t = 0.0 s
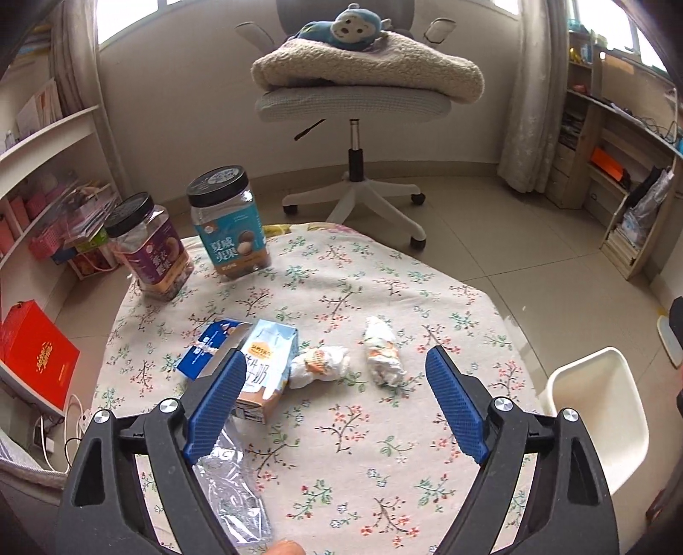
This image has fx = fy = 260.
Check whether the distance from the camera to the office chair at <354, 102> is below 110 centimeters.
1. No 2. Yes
2
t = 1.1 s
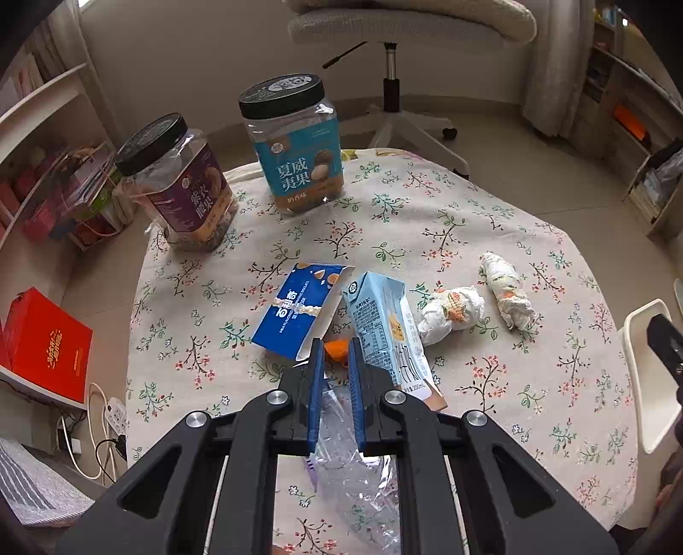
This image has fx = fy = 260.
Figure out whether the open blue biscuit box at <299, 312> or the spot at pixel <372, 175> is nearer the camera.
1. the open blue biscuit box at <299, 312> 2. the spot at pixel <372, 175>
1
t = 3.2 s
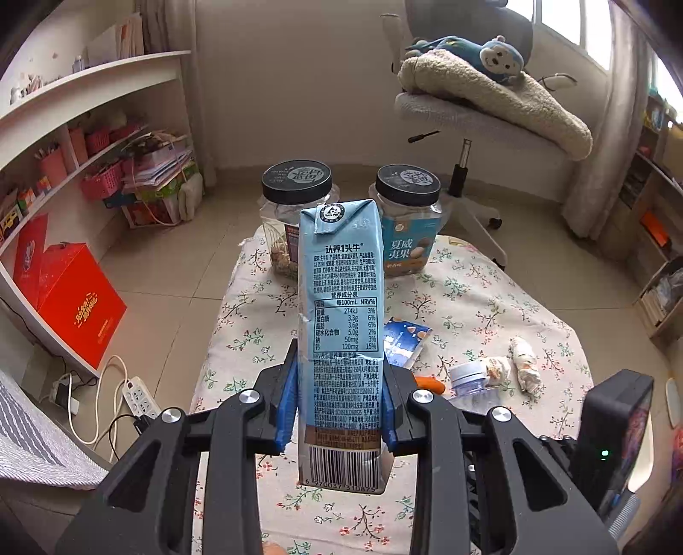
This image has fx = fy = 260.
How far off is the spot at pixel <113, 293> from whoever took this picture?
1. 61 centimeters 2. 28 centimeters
1
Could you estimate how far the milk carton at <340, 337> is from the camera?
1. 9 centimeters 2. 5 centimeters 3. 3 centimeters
1
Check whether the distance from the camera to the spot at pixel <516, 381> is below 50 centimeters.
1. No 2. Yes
2
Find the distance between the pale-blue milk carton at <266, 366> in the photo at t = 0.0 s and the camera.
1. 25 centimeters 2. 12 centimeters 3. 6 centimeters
1
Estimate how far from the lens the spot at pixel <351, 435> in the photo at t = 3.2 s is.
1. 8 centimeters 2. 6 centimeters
1
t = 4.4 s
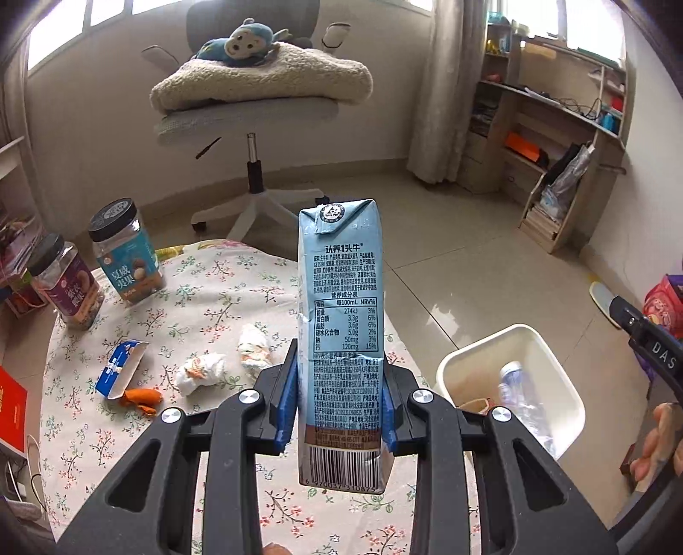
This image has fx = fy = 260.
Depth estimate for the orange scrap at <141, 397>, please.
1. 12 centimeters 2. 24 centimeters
2
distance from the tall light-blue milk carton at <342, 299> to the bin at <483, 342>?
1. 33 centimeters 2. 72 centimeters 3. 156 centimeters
1
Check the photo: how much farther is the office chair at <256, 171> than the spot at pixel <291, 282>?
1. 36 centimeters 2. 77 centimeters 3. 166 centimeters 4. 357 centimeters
1
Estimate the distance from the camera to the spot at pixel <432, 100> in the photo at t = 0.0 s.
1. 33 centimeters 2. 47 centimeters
2
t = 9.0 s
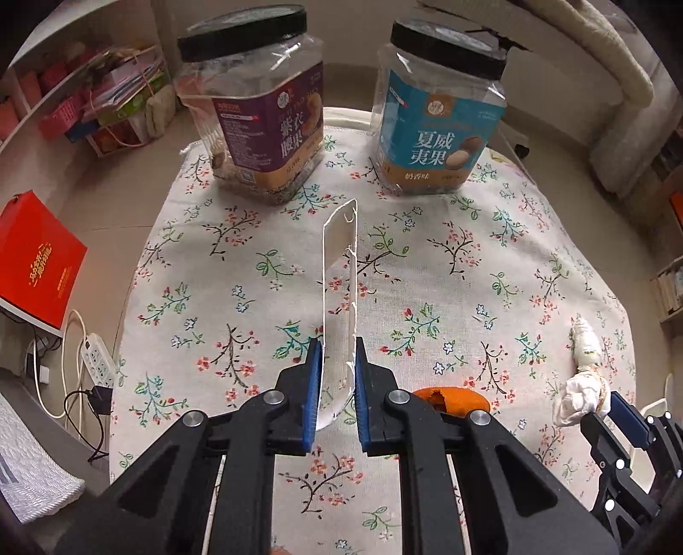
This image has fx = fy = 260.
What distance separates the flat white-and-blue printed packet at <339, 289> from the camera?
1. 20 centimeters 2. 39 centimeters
1
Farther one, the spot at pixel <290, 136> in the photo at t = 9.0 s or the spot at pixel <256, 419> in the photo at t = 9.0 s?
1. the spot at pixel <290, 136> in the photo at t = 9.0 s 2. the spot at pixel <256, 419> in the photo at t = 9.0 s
1
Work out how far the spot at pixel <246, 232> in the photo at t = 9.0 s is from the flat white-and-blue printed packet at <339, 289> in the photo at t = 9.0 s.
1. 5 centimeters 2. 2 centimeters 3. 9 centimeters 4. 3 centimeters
3
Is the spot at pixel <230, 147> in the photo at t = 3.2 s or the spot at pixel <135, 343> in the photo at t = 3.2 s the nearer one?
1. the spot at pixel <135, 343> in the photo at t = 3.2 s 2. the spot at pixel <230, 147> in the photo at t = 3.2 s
1
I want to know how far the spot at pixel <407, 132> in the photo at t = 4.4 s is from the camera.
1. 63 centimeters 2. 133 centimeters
2
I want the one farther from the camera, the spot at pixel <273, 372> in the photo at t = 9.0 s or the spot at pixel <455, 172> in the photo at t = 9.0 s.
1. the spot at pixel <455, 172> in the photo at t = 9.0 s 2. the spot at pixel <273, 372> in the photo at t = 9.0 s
1
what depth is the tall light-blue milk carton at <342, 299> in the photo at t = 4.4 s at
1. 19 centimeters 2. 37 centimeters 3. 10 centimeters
3
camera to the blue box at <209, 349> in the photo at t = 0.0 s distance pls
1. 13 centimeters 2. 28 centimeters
2
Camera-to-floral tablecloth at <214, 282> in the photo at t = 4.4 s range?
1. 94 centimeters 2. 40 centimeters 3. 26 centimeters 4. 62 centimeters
2
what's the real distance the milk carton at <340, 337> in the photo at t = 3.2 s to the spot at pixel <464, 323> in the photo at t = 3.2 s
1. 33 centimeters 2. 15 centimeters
1
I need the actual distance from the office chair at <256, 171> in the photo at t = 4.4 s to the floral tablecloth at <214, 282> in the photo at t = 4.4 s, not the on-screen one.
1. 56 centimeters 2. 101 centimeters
1
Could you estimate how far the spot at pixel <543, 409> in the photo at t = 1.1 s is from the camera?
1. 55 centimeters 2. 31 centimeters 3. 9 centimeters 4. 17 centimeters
4
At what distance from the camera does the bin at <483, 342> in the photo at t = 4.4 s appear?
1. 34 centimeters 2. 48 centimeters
1
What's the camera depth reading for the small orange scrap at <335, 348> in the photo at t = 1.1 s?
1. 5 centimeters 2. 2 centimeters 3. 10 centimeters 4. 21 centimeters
4
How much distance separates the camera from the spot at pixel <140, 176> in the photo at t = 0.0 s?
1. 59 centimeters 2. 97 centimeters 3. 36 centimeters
2
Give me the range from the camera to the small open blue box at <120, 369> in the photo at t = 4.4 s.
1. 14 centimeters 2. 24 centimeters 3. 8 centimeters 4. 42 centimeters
2
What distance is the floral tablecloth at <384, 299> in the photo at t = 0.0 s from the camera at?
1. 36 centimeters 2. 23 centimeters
1
